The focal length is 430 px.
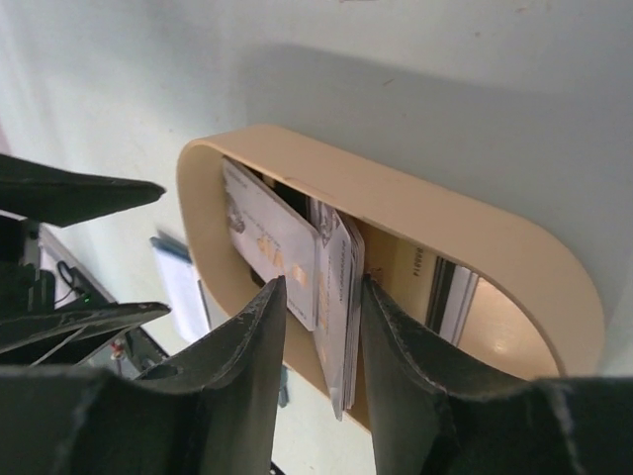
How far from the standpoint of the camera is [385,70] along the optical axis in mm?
155

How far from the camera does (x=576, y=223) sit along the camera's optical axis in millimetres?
129

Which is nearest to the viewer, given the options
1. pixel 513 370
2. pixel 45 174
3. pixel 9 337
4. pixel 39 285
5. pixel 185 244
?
pixel 513 370

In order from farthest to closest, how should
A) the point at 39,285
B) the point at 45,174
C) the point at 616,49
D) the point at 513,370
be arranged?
1. the point at 39,285
2. the point at 45,174
3. the point at 513,370
4. the point at 616,49

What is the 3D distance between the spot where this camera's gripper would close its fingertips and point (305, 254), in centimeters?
2.9

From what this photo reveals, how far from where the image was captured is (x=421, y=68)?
145mm

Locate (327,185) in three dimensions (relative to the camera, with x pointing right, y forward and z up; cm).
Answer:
(0.4, 14.6, 1.8)

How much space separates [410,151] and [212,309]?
22.1 cm

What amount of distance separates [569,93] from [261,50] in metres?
0.134

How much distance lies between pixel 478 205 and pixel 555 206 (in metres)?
0.023

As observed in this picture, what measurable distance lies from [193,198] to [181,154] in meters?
0.030

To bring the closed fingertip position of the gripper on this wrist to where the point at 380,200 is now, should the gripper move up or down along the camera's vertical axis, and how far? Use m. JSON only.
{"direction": "up", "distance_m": 0.029}

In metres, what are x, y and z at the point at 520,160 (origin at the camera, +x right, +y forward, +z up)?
(0.065, 0.133, 0.024)

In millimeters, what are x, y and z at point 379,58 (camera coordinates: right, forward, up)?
(23, 155, 65)

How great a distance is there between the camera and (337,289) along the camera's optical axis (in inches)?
6.28

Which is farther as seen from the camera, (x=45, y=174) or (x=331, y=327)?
(x=45, y=174)

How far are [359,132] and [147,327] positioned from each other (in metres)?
0.461

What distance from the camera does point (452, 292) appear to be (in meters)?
0.166

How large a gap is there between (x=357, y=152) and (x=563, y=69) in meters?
0.083

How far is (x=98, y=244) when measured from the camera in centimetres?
55.0

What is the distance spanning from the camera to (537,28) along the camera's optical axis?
115 millimetres

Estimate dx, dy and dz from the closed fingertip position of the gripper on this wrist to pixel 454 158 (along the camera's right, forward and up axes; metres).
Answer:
(0.047, 0.000, 0.045)

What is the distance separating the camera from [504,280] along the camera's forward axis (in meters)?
0.106

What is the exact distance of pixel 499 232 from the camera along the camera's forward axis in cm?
12.4

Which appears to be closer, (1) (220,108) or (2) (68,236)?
(1) (220,108)

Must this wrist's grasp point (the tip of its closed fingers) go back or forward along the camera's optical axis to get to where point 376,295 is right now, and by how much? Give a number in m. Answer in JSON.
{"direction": "back", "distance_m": 0.028}

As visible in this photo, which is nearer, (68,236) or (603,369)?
(603,369)
